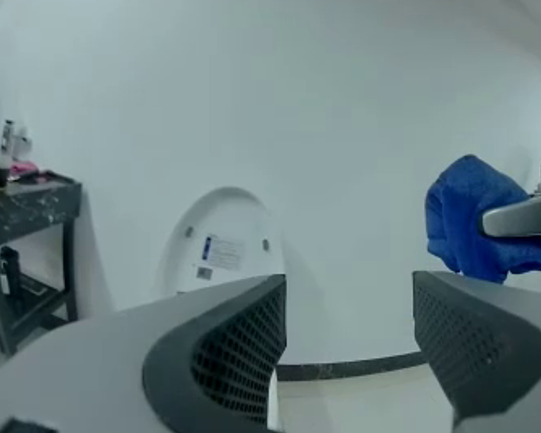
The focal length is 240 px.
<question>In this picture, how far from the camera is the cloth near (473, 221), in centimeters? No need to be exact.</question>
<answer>16 cm</answer>
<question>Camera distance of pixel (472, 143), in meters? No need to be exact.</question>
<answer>1.05 m</answer>
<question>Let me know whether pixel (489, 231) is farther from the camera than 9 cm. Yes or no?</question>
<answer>yes</answer>
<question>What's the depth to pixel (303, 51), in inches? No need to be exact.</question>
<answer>37 in</answer>
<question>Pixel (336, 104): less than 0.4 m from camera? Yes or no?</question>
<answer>no</answer>
